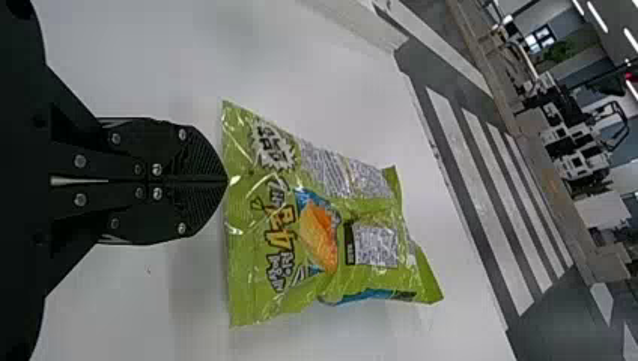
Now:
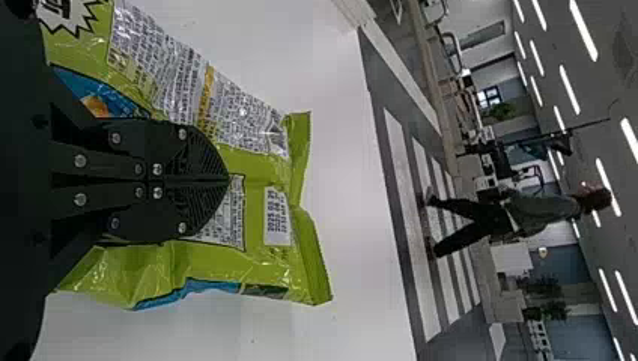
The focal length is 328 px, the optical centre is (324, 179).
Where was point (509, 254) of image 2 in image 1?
[598, 206]
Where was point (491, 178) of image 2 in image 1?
[559, 128]
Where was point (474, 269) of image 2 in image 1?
[560, 230]
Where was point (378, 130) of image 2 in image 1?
[424, 109]
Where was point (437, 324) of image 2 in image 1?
[528, 297]
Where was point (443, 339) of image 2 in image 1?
[537, 311]
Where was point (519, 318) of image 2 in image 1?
[625, 274]
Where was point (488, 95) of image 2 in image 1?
[538, 37]
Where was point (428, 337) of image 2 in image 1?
[520, 312]
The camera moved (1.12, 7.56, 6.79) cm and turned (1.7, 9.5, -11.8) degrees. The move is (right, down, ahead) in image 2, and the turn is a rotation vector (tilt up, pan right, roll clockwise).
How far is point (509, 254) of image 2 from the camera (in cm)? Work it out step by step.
Same point in image 1: (598, 206)
Lens distortion: small
Corrected for the turn = (598, 206) rotated by (-1.7, -9.5, 11.8) degrees = (507, 257)
Disparity in y = 257 - 254 = 3 px, too small to triangulate
Estimated depth ~ 762.3 cm
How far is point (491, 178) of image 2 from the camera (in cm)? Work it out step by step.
Same point in image 1: (559, 128)
Lens distortion: small
Corrected for the turn = (559, 128) rotated by (-1.7, -9.5, 11.8) degrees = (489, 181)
Disparity in y = 181 - 178 = 3 px, too small to triangulate
Estimated depth ~ 847.3 cm
